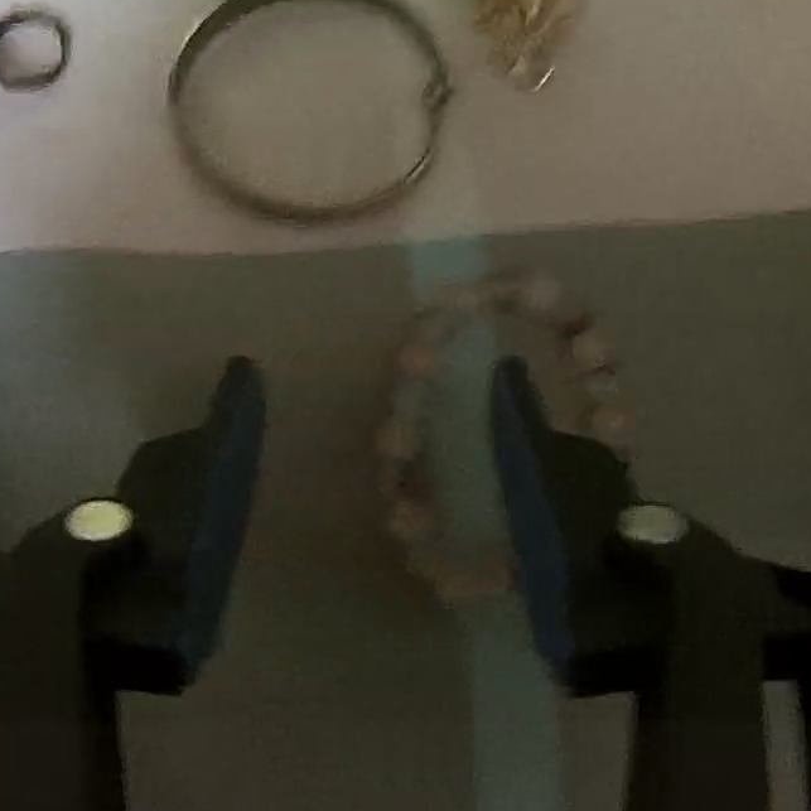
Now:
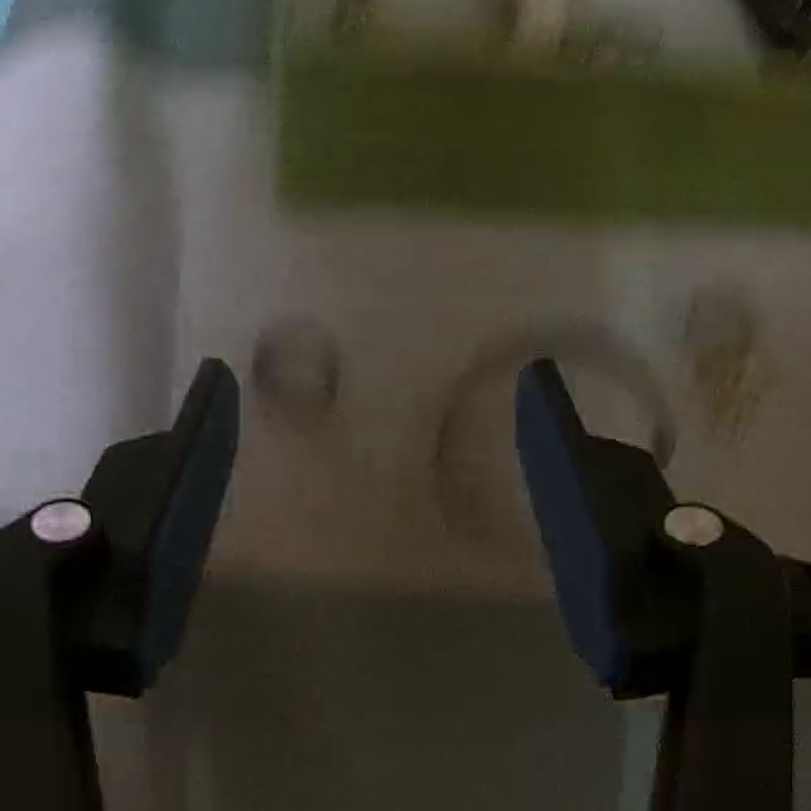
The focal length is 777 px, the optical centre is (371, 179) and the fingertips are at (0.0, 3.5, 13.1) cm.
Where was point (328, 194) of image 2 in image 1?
out of view
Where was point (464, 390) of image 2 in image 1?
[202, 43]
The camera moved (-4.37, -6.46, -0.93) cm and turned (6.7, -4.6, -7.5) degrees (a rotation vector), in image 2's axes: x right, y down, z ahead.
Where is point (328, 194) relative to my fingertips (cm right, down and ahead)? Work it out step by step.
Same point in image 1: out of view, so can't triangulate
Estimated depth: about 19.4 cm
Right of the camera = (x - centre x) * depth / focal length = (328 - 371) * 19.4 / 777 = -1.1 cm
Down from the camera = (y - centre y) * depth / focal length = (194 - 179) * 19.4 / 777 = 0.4 cm
From the fingertips = (right, down, depth) - fingertips = (-1.1, 0.4, 19.4) - (0.0, 3.5, 13.1) = (-1.1, -3.1, 6.3) cm
Between the fingers? no
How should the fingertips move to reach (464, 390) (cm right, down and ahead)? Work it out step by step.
Same point in image 1: (202, 43)
Lens distortion: small
Corrected for the turn = (202, 43) rotated by (-6.7, 4.6, 7.5) degrees = (281, 120)
Disparity in y = 120 - 390 = -270 px
Pixels from centre = 120 - 179 = -59 px
Depth = (focal length * move down - pixels from centre * move ahead) / disparity = (777 * (-6.46) - (-59) * (-0.93)) / (-270) = (-5019.42 - 54.87) / (-270) = -5074.29 / (-270) = 18.8 cm
Right of the camera: about 2.3 cm
Down from the camera: about 5.3 cm
From the fingertips = (right, down, depth) - fingertips = (2.3, 5.3, 18.8) - (0.0, 3.5, 13.1) = (2.3, 1.8, 5.7) cm
Between the fingers? no
